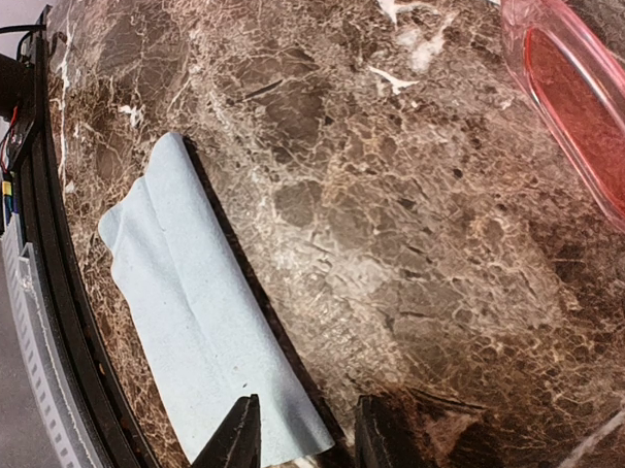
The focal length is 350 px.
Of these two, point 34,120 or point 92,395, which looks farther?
point 34,120

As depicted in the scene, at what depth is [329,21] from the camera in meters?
0.119

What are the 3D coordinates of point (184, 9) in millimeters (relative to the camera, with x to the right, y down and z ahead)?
(-72, -126, 163)

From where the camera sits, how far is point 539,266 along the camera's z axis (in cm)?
8.1

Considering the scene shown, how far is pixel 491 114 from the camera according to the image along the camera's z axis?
9.1cm

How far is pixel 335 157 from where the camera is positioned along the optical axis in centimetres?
11.1

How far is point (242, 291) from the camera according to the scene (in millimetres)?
114

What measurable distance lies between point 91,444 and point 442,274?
0.685 feet

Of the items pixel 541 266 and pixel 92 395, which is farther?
pixel 92 395

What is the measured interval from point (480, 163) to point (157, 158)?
12.5cm

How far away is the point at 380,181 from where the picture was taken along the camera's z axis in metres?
0.104

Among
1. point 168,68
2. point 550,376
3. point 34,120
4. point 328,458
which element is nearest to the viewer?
point 550,376

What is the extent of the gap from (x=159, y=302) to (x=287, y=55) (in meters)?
0.112

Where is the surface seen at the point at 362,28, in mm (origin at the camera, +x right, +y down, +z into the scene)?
(18, -74, 112)

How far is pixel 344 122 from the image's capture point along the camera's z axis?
0.111 metres

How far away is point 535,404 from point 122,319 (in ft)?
0.556

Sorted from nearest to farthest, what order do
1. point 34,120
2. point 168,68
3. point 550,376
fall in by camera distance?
point 550,376 < point 168,68 < point 34,120

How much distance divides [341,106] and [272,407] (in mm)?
102

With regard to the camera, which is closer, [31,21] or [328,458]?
[328,458]

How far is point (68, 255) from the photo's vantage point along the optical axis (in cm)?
18.2

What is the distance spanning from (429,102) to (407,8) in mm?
40

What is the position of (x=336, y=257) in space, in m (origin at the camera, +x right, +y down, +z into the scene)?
(0.007, 0.007, 0.107)

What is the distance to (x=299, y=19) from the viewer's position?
12.5cm
